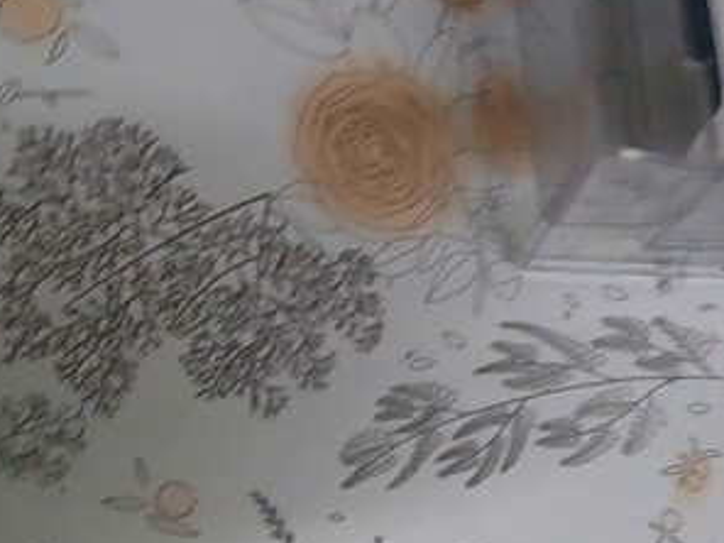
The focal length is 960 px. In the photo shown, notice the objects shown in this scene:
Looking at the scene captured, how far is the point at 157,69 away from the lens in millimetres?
208

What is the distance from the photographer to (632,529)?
0.22 meters

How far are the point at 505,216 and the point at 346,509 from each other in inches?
3.20

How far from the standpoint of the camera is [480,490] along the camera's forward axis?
0.684ft

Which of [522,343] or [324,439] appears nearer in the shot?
[324,439]

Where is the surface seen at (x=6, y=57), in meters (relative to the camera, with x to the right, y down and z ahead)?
(-0.070, -0.042, 0.197)

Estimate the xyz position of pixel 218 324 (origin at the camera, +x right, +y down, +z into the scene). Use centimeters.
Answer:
(-2.9, 1.1, 19.7)

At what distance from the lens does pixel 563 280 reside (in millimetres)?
232

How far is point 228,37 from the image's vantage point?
0.22 m

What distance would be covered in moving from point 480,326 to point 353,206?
0.04 m

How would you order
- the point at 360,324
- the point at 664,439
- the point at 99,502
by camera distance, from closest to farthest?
1. the point at 99,502
2. the point at 360,324
3. the point at 664,439

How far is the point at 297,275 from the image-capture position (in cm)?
20.7

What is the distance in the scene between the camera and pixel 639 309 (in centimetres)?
23.8

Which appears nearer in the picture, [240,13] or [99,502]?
[99,502]

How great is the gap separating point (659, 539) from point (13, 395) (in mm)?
150

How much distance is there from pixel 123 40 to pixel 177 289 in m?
0.05

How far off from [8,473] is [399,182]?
0.10 m

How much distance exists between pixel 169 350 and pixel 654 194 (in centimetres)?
10.1

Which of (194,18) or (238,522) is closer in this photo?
(238,522)

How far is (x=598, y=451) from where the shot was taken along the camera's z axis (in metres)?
0.22

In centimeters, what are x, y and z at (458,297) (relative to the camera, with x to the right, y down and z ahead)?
(2.2, 0.6, 22.0)

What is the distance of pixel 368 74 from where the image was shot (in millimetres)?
227

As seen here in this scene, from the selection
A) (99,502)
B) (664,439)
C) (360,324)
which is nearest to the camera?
(99,502)
